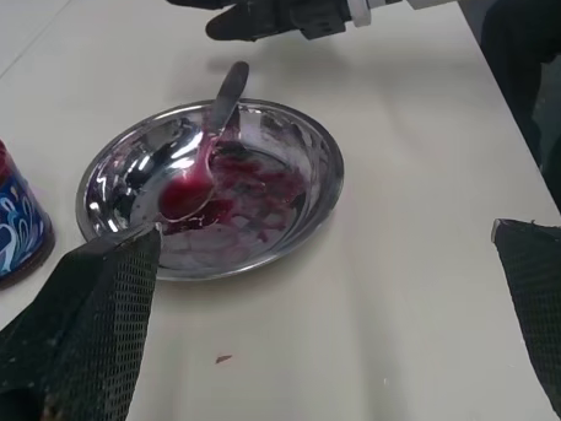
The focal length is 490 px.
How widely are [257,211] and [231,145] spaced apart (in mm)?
56

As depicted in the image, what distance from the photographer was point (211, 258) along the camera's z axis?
240mm

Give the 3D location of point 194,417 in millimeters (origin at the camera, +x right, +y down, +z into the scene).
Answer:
(-33, 80, 191)

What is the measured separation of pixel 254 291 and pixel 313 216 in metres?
0.045

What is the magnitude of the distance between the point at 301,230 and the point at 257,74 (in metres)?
0.182

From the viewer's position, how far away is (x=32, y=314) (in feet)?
0.213

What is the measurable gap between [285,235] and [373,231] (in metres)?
0.045

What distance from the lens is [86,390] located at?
0.067 m

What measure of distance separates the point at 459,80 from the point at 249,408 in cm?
26.7

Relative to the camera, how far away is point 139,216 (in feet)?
0.868

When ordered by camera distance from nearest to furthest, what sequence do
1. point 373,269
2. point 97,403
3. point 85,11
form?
point 97,403 < point 373,269 < point 85,11

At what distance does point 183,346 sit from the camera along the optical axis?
0.697 feet

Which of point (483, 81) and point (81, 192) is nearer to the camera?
point (81, 192)

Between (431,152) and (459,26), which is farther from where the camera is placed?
(459,26)

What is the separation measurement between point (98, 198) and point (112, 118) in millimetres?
108

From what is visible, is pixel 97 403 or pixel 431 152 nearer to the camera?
pixel 97 403

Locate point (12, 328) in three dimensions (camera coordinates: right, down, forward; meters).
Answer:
(-0.034, 0.015, 0.063)

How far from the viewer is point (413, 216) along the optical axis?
0.254m

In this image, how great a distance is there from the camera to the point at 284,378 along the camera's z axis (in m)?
0.199

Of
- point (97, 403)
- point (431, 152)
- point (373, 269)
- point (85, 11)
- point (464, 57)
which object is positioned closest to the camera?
point (97, 403)

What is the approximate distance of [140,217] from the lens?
0.264 meters

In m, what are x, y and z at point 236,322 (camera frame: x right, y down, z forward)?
(-0.019, 0.049, 0.218)

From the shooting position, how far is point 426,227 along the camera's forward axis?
0.248 metres
